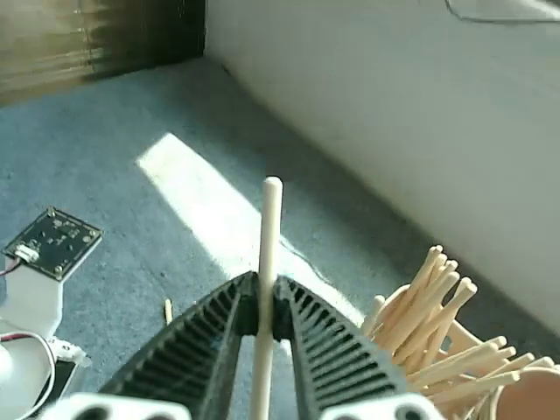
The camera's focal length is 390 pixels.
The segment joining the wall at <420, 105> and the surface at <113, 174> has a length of 15 in.
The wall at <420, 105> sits 18 in from the camera.
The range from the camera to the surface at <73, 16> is 23 in.
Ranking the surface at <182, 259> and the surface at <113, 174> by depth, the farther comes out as the surface at <113, 174>.
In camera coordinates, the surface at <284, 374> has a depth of 14 in.
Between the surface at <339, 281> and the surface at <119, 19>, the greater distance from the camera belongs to the surface at <119, 19>.
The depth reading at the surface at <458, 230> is 19 in.
